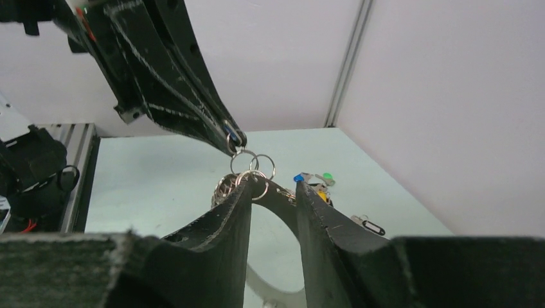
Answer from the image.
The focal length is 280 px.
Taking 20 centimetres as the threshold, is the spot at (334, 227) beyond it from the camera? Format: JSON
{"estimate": false}
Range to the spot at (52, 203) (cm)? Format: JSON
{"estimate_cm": 44.6}
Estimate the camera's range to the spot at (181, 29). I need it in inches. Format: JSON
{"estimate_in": 7.4}
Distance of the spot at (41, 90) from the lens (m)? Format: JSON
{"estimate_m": 0.633}
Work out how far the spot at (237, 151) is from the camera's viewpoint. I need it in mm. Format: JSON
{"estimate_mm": 215}
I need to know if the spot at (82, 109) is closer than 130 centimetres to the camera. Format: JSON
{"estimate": true}
